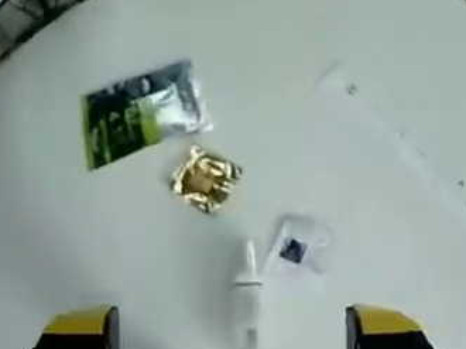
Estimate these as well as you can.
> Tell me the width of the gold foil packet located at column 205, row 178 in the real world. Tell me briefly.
About 61 mm across.
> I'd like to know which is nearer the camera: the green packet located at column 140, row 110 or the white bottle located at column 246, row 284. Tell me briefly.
Should be the white bottle.
